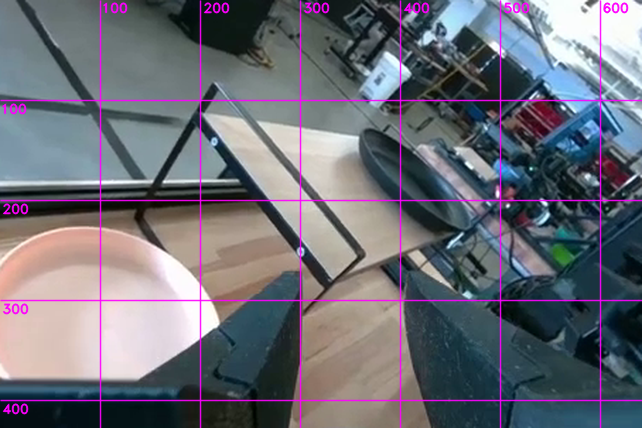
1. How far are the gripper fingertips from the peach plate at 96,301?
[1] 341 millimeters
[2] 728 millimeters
1
